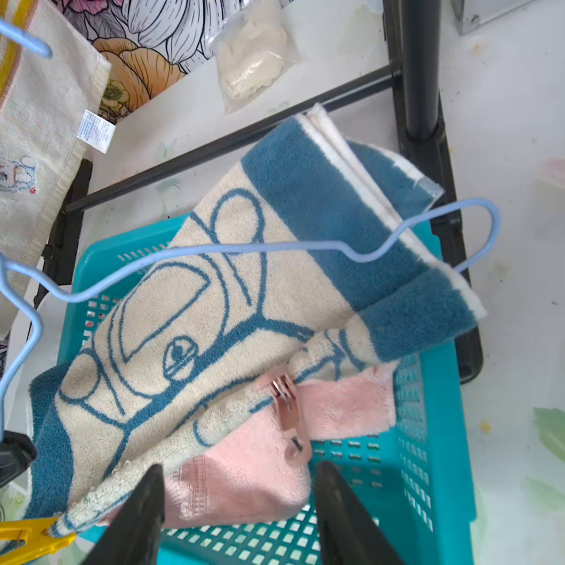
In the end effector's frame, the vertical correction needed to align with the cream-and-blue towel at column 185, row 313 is 1.7 inches down.
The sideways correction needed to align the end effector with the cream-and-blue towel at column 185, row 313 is 1.8 inches left.
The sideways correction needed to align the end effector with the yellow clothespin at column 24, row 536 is 5.3 inches left.
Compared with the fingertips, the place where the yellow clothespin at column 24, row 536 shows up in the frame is lower.
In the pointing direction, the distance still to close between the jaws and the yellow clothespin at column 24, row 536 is 2.0 inches.
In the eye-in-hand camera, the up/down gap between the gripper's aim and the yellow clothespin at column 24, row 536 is 4.9 inches down.
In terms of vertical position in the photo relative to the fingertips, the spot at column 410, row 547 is further down.
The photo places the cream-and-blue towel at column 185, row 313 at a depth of 10.4 inches.
